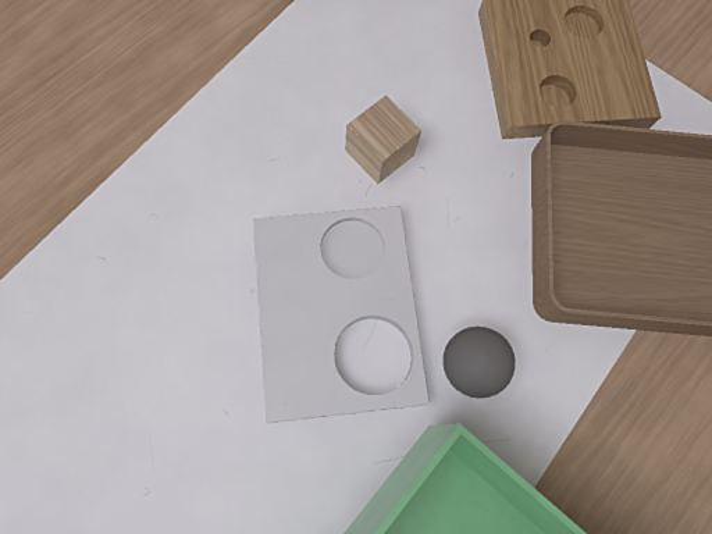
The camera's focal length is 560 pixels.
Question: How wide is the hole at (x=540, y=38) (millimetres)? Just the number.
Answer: 15

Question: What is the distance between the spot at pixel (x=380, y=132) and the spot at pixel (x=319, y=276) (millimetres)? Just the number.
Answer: 101

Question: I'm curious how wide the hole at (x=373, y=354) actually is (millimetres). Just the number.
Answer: 49

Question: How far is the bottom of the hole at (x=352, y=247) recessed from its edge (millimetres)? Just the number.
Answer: 6

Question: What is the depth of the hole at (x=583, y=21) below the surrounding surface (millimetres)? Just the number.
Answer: 8

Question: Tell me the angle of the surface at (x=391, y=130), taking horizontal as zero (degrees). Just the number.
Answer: 0

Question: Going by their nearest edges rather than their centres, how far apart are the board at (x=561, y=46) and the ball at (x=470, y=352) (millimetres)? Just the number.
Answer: 145

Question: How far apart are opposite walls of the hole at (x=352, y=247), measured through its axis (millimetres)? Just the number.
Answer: 42

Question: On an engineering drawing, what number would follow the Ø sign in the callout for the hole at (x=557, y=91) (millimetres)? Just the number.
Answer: 27

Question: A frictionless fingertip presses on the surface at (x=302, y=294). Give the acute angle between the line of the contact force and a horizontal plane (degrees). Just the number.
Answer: 90

